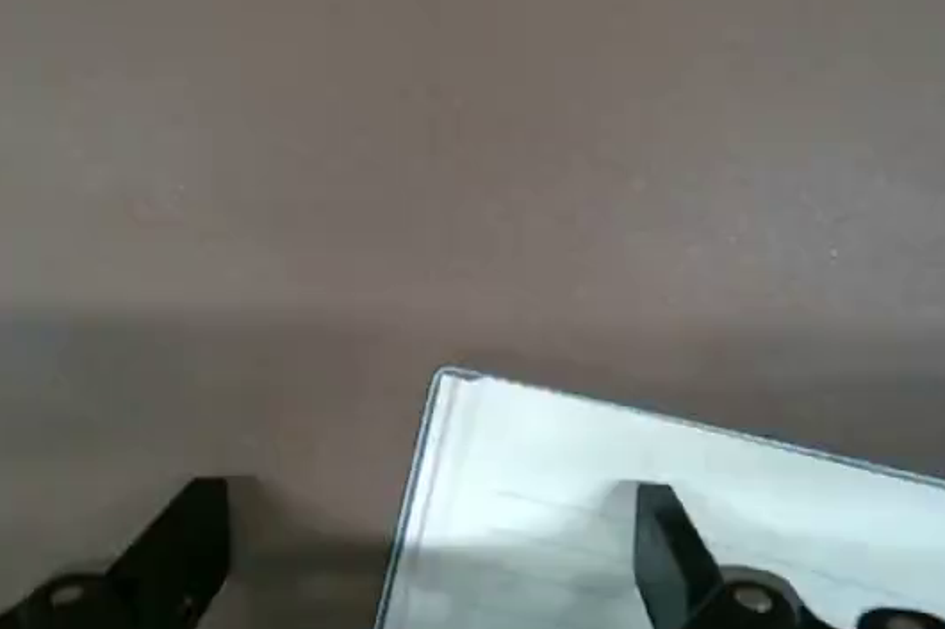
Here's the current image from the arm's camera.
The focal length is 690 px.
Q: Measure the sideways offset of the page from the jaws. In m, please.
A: 0.016 m to the right
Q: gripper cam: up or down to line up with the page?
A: down
